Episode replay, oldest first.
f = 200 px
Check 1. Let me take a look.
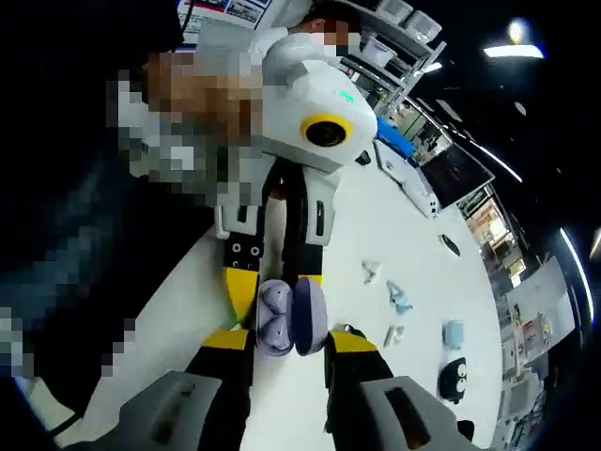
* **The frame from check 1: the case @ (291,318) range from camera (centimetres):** 11.2
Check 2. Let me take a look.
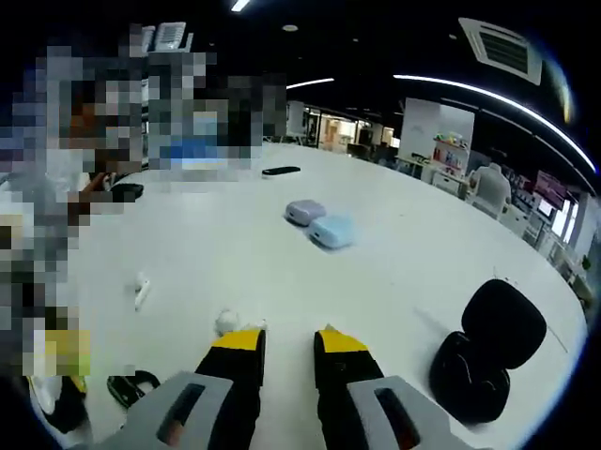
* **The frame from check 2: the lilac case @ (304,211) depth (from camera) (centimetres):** 25.4
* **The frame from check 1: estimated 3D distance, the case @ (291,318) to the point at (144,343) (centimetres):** 10.3
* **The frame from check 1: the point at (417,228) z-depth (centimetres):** 38.4
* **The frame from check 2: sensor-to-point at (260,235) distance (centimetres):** 23.2
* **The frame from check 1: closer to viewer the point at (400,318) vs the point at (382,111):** point at (400,318)
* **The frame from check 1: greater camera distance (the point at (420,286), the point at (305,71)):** point at (420,286)
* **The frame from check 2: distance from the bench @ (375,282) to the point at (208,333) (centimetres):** 15.1
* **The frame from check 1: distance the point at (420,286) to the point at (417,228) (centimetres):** 17.3
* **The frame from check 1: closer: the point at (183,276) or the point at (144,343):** point at (144,343)
